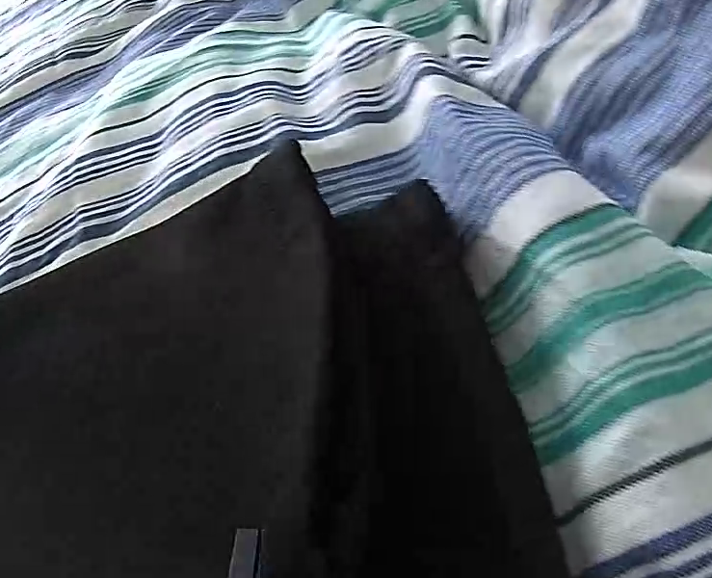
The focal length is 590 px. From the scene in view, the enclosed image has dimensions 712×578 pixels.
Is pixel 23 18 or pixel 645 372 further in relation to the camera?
pixel 23 18

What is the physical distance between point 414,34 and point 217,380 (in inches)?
7.71

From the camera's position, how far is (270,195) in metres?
0.172

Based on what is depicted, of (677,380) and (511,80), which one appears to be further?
(511,80)

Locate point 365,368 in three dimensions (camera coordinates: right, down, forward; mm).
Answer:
(2, 18, 135)

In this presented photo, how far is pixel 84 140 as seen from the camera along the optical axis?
24.9 cm

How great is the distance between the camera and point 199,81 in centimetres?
25.4

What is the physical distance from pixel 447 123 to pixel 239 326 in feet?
0.324

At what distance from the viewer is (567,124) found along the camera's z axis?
7.72 inches

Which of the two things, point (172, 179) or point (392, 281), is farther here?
point (172, 179)

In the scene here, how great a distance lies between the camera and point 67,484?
133mm

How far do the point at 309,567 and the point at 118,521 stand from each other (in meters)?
0.052

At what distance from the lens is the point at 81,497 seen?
0.429ft

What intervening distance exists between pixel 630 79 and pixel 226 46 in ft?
0.620

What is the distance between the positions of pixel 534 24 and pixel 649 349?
5.97 inches

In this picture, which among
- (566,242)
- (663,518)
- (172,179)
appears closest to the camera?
(663,518)

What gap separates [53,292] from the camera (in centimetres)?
17.1

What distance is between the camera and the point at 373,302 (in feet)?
0.487

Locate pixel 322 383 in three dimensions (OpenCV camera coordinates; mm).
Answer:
(-7, 21, 130)

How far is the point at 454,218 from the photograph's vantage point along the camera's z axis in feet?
0.567

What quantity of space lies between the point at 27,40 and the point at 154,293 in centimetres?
36.5

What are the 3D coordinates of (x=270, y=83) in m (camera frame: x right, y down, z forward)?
(-0.034, -0.088, 0.240)

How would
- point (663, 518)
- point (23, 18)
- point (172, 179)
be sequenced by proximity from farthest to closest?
point (23, 18) > point (172, 179) > point (663, 518)
